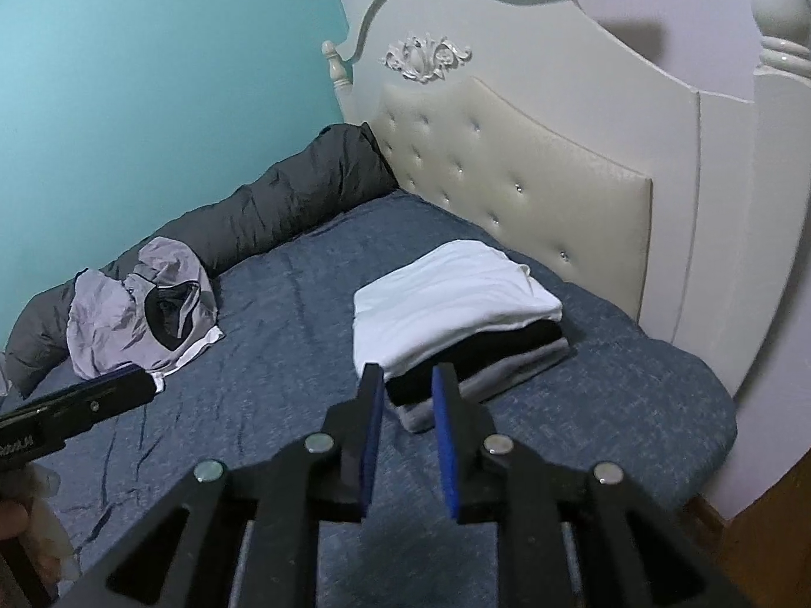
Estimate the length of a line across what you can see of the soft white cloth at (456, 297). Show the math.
Real size ≈ 23.7 cm
Edges: (354, 333), (529, 272)
Size in the image = √((529 - 354)² + (333 - 272)²) = 185 px
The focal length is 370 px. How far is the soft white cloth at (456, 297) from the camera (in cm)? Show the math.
Depth = focal length · real size / size in the image = 370 · 23.7 / 185 = 47.4 cm
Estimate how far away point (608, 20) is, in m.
0.34
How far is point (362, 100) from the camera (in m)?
1.07
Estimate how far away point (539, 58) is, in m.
0.40
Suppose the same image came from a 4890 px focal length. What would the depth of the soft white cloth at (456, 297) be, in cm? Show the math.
Depth = focal length · real size / size in the image = 4890 · 23.7 / 185 = 626.4 cm
